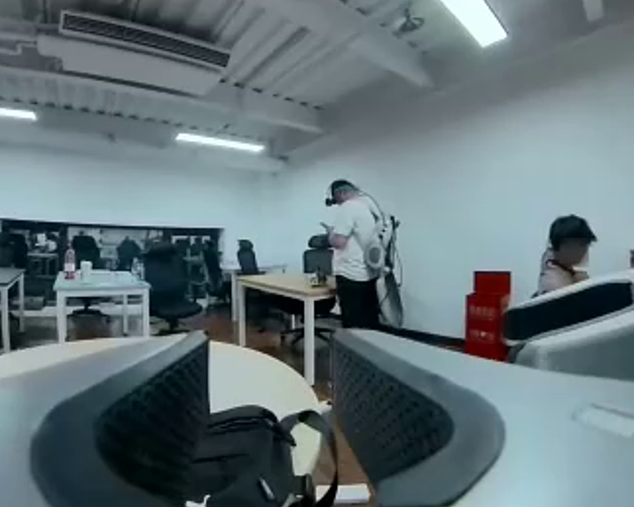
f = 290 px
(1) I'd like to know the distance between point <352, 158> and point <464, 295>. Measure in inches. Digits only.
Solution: 85
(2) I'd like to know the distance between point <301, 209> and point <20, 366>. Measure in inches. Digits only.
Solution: 165
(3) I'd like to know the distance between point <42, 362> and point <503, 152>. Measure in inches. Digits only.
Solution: 133
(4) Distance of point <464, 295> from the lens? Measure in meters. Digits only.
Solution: 2.92
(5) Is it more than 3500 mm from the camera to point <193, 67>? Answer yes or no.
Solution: No.
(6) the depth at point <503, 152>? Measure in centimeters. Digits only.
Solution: 248
